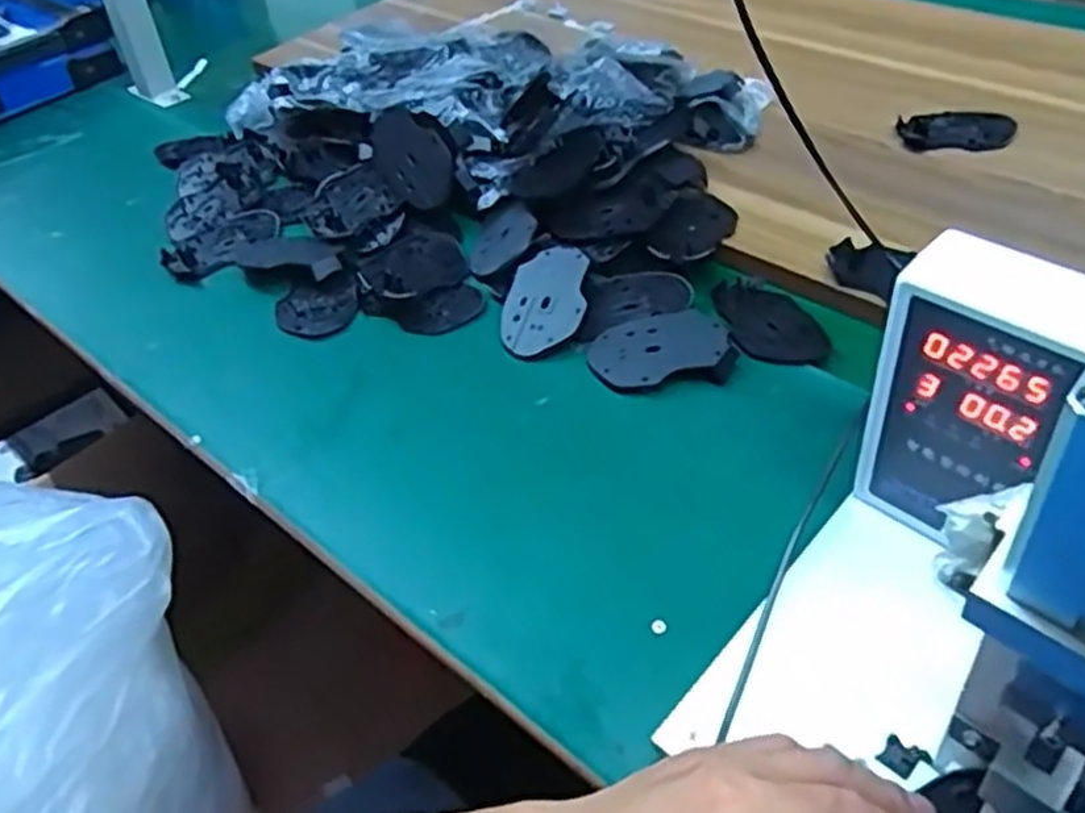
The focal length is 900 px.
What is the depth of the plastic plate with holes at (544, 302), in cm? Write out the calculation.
Edge pixels: (545, 249), (544, 355)
Real size ≈ 8.9 cm
Size in pixels = √((545 - 544)² + (355 - 249)²) = 106 px
Depth = focal length · real size / size in pixels = 900 · 8.9 / 106 = 75.6 cm
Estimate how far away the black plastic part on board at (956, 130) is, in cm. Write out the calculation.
Edge pixels: (895, 133), (1017, 131)
Real size ≈ 12.4 cm
Size in pixels = √((1017 - 895)² + (133 - 131)²) = 122 px
Depth = focal length · real size / size in pixels = 900 · 12.4 / 122 = 91.5 cm
